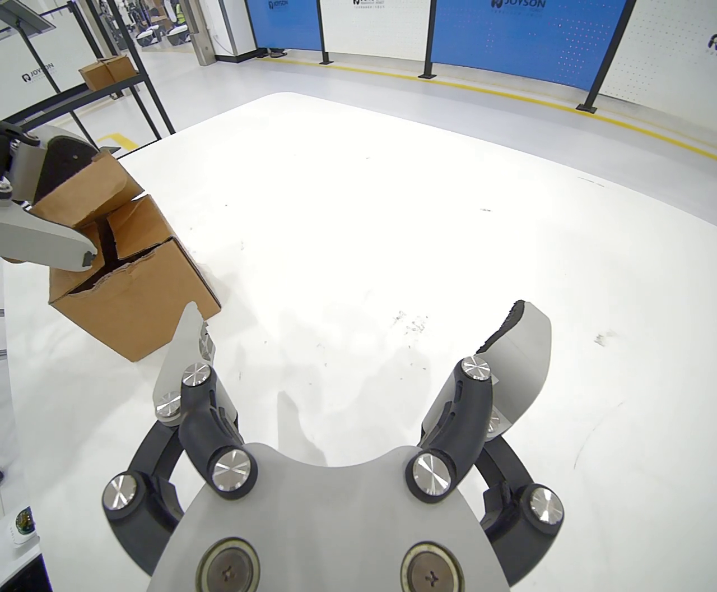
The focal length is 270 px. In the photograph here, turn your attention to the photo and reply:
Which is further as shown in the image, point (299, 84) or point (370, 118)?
point (299, 84)

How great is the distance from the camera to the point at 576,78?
1.74 m

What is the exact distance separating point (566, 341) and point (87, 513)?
339 mm

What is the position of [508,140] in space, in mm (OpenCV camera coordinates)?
(1087, -983, 1609)

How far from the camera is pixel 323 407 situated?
0.596 ft

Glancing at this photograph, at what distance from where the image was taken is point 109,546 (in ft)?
0.48

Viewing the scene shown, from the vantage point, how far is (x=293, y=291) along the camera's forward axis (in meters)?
0.24

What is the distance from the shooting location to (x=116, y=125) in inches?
103.45

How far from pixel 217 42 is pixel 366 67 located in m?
2.29

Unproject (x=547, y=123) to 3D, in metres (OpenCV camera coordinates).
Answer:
(1.463, -1.195, 1.708)

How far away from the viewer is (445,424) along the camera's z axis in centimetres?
6.9

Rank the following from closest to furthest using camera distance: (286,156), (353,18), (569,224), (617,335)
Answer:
(617,335) < (569,224) < (286,156) < (353,18)

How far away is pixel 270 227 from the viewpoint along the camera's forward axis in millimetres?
303

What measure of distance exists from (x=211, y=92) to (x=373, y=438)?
3738 mm

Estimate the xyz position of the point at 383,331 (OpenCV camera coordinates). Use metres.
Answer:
(0.034, 0.029, 0.210)

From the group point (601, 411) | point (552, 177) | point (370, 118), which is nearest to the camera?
point (601, 411)

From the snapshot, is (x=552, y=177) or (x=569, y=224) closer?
(x=569, y=224)

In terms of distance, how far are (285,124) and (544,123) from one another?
216.8 cm

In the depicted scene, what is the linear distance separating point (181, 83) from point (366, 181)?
14.239 ft

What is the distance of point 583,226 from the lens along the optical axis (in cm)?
24.9

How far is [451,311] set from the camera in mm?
212

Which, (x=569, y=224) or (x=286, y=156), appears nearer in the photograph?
(x=569, y=224)

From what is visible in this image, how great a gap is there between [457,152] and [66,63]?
4782 millimetres
